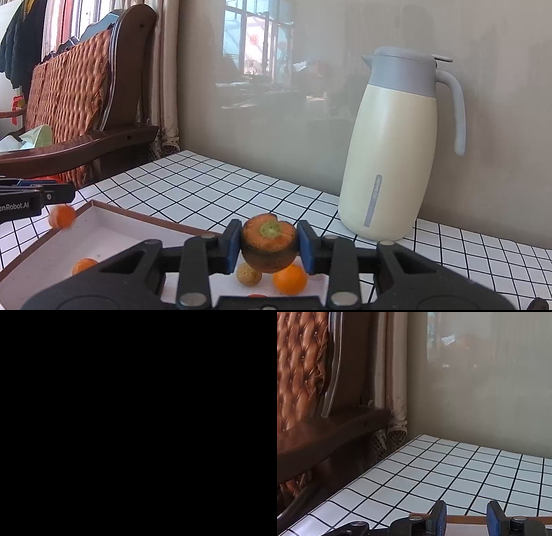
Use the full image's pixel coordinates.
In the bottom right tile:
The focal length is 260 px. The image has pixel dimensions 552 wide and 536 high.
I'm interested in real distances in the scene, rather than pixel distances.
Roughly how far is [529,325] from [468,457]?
12.04 inches

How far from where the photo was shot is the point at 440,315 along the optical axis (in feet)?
1.87

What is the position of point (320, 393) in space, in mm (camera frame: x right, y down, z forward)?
(-200, -65, 522)

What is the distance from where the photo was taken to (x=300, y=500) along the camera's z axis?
1.569 feet

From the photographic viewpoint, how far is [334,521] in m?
0.32

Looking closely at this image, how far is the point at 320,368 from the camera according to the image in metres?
0.51

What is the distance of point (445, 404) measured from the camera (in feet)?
2.03

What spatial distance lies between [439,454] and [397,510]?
0.656 feet

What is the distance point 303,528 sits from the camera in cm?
29.9

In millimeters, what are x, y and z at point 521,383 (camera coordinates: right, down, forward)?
(225, -89, 521)

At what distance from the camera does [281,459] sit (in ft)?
1.15

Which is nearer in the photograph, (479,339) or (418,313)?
(479,339)

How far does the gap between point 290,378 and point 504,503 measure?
0.51 m

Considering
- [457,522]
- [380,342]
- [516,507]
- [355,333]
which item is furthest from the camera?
[380,342]

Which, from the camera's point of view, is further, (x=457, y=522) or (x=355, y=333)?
(x=355, y=333)

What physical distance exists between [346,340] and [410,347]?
17.4 cm

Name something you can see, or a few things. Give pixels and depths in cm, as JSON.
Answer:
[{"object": "grid-patterned tablecloth", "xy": [467, 469], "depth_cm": 45.9}]

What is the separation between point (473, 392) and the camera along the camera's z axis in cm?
57.9
